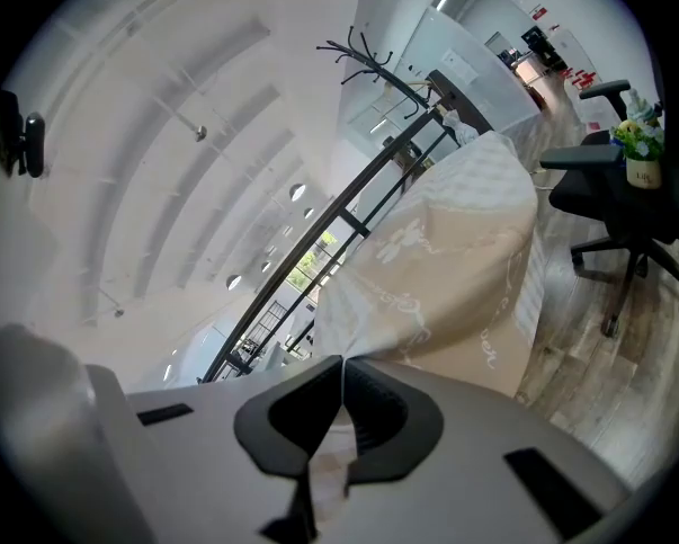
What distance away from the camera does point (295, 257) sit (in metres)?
0.811

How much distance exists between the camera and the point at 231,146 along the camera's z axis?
2.686 m

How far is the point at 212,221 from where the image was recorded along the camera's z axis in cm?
360.0

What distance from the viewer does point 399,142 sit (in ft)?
2.438

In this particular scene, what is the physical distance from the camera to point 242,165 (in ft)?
10.836

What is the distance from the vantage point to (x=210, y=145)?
223.9cm

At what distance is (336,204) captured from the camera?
2.585ft
